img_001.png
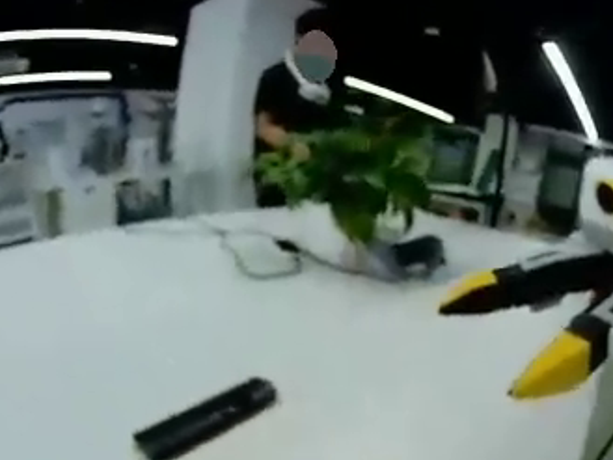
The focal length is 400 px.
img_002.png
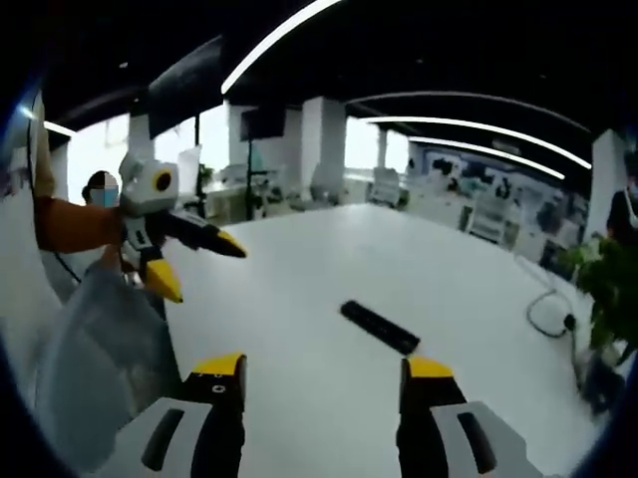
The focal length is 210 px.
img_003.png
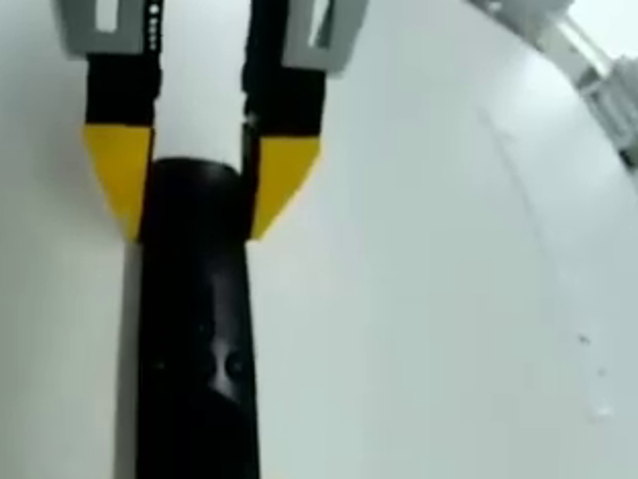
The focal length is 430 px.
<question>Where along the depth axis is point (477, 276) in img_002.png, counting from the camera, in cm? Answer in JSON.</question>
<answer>{"answer_cm": 50.0}</answer>
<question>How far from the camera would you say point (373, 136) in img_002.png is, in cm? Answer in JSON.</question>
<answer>{"answer_cm": 434.9}</answer>
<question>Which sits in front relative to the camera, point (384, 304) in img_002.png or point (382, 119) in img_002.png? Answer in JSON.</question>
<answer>{"answer": "point (384, 304) in img_002.png"}</answer>
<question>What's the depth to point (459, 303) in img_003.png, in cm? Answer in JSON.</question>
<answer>{"answer_cm": 22.8}</answer>
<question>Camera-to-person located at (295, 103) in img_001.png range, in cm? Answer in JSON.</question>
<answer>{"answer_cm": 152.2}</answer>
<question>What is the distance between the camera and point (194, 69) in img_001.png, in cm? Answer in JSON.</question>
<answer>{"answer_cm": 342.6}</answer>
